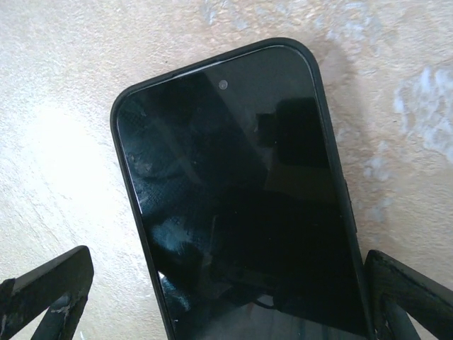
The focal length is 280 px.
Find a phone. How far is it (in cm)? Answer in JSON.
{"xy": [227, 151], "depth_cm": 9.2}
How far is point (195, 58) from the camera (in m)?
0.10
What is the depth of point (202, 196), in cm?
9.6
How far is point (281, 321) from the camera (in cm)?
9.6
